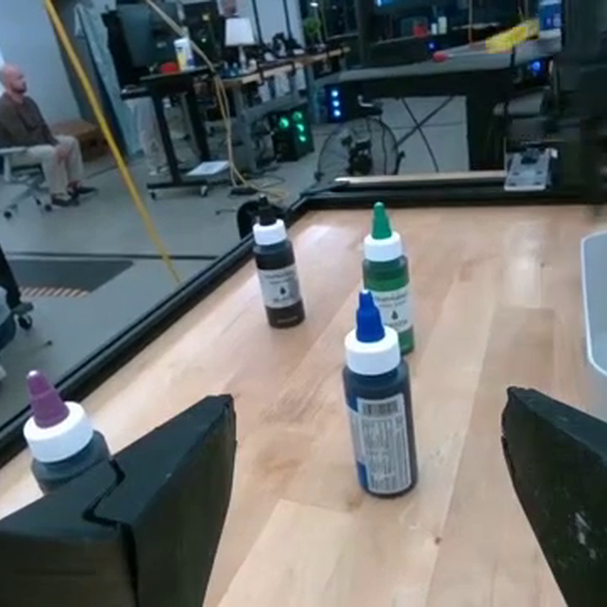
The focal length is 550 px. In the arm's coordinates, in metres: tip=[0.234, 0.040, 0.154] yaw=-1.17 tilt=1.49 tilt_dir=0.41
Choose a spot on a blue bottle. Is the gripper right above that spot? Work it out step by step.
Blue bottle: pixel (373, 405)
Where the gripper would land: below the picture
Offset right in the picture ≈ 0.007 m
Offset up in the picture ≈ 0.139 m
Picture right, in the arm's axes = (cos(yaw), sin(yaw)) = (cos(-1.17), sin(-1.17)) = (0.390, -0.921)
Picture up, in the arm's axes = (-sin(yaw), cos(yaw)) = (0.921, 0.390)
Move = offset right × picture right + offset up × picture up = 0.007 × (0.390, -0.921) + 0.139 × (0.921, 0.390) = (0.131, 0.048) m
Goal = tip + move = (0.234, 0.040) + (0.131, 0.048) = (0.365, 0.088) m
Length of the move = √(0.131² + 0.048²) = 0.140 m
Lined up (within 0.02 m)? 0.140 ≥ 0.02, so no
